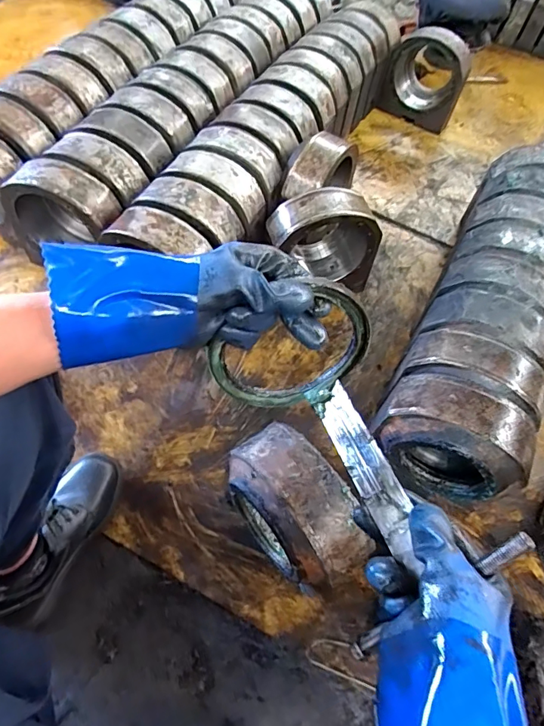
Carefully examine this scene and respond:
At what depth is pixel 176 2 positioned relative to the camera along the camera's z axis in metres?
1.21

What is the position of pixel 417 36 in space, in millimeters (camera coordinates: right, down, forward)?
(409, -919, 1271)

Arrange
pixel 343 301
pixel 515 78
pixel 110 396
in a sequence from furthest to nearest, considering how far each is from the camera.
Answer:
pixel 515 78 → pixel 110 396 → pixel 343 301

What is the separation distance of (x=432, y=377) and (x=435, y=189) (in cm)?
78.7

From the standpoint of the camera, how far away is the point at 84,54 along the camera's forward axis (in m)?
1.05

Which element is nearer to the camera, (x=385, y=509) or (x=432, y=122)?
(x=385, y=509)

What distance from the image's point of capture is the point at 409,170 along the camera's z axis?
130.2cm

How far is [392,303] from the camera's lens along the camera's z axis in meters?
1.04

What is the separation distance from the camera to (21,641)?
0.38 m

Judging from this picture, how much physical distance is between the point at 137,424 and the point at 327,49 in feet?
3.39

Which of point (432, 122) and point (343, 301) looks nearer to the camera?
point (343, 301)

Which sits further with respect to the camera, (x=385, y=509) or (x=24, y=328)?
(x=385, y=509)

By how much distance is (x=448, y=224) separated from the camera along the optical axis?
46.72 inches

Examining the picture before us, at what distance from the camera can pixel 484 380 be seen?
671 mm

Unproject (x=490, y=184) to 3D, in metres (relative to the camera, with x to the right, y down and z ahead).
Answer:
(0.480, -0.392, 0.991)

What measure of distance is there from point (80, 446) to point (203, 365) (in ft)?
0.89

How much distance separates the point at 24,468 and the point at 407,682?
364mm

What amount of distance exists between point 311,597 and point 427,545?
18.85 inches

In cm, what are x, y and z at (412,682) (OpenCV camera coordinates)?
(8.4, 19.1, 27.0)

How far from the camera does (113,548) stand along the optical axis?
2.429 feet

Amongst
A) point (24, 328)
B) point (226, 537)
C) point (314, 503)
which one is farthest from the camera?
point (226, 537)

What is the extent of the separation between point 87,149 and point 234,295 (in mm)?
711

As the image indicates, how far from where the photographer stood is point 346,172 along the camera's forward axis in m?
1.00
